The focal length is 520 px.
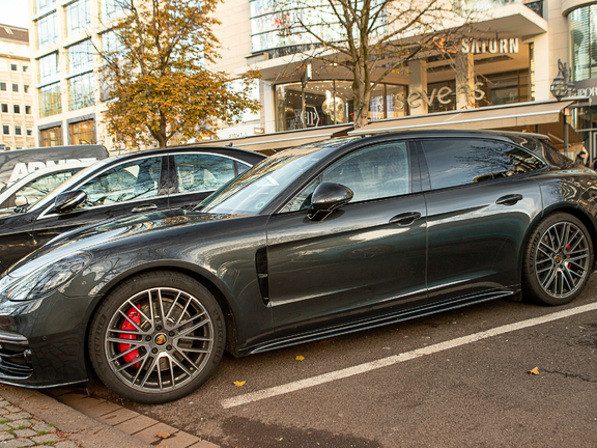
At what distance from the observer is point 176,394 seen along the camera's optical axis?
3150 mm

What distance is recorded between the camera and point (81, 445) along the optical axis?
2561mm

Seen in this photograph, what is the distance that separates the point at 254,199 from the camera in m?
3.73

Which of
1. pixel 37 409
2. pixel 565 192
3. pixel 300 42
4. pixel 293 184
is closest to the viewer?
pixel 37 409

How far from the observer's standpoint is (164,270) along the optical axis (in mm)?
3169

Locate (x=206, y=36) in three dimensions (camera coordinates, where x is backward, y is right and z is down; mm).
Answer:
(-18120, -3164, -6453)

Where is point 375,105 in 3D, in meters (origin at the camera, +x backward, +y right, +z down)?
(-24.58, 3.62, -5.57)

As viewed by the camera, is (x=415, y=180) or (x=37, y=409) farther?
(x=415, y=180)

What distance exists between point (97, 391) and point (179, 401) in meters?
0.64

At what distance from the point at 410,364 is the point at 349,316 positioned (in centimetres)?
51

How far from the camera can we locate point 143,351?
3127mm

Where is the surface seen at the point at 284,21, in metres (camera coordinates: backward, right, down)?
(-16.11, -0.43, -6.22)

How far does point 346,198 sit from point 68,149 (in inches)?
366

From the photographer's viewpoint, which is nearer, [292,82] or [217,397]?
[217,397]

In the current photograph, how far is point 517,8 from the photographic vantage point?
18439 millimetres

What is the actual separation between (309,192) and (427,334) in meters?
1.49

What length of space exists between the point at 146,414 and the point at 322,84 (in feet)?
74.4

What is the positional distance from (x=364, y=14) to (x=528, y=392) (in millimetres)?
12042

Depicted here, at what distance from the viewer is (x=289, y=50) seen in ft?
79.1

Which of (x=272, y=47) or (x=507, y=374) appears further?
(x=272, y=47)

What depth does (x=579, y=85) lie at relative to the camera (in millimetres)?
20771

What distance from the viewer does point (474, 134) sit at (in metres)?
4.31

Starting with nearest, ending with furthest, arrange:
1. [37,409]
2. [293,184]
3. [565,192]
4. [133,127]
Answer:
[37,409] < [293,184] < [565,192] < [133,127]
